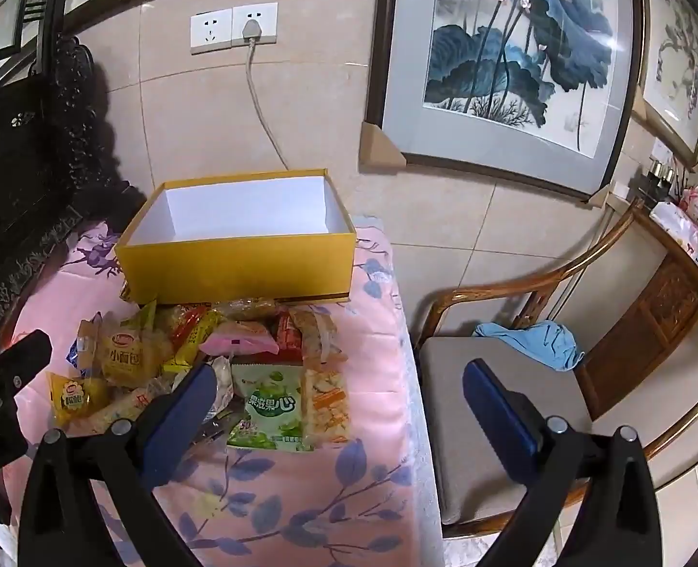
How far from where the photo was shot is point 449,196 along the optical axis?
62.3 cm

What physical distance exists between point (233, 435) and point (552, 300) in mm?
1046

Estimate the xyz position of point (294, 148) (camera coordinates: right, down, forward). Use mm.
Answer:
(-107, -268, 539)

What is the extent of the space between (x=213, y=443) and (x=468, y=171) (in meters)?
0.629

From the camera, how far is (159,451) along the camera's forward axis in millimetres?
64

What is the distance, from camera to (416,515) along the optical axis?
21.9cm

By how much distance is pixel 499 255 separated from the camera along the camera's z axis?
2.432ft

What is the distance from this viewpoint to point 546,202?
630mm

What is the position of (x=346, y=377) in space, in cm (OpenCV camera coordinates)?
(-0.3, 11.2, 34.2)

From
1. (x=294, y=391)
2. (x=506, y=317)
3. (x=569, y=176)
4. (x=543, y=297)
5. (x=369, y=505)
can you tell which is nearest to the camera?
(x=369, y=505)

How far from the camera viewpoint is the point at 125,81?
0.379 meters

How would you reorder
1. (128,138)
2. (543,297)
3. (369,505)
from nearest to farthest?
(369,505) < (128,138) < (543,297)

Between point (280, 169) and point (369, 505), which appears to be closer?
point (369, 505)

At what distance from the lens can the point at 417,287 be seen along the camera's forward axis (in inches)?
31.62

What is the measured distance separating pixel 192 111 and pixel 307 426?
1.925ft

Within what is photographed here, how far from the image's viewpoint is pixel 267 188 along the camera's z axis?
1.695ft

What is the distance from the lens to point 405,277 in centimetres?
77.7

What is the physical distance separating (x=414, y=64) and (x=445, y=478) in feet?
2.462

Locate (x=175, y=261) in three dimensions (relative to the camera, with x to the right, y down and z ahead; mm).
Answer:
(-218, -27, 329)

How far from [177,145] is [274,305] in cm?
44.3

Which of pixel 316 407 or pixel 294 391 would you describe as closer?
pixel 316 407

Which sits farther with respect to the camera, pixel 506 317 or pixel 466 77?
pixel 506 317

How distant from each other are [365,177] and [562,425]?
589 millimetres
